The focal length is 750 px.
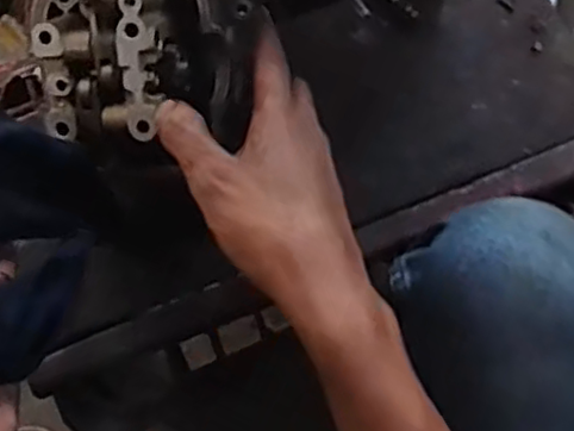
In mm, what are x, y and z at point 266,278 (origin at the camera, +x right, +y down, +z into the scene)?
(-10, 28, 349)

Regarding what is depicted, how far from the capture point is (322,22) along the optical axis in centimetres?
53.2

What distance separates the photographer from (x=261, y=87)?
394 mm

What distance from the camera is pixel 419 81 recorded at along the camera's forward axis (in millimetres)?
517

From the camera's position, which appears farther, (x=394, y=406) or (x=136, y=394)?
(x=136, y=394)

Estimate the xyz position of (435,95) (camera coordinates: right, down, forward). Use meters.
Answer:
(0.100, -0.082, 0.515)

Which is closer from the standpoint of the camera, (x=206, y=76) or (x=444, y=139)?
(x=206, y=76)

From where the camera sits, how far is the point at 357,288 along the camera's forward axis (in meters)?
0.357

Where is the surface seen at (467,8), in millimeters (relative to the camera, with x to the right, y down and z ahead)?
(127, -147, 534)

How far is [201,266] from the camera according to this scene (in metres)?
0.483

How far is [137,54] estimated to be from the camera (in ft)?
1.271

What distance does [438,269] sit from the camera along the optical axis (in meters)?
0.396

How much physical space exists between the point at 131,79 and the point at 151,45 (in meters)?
0.021

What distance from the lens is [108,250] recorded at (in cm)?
46.2

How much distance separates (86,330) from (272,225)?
0.179 meters

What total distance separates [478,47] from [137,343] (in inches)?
12.02

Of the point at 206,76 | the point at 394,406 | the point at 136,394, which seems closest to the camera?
the point at 394,406

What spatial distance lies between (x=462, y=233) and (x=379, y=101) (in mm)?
142

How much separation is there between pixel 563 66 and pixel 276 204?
277mm

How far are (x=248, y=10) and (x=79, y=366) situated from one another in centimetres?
24.4

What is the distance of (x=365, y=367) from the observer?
0.342 metres

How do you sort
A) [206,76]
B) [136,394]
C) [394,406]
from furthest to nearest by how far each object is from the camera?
[136,394]
[206,76]
[394,406]
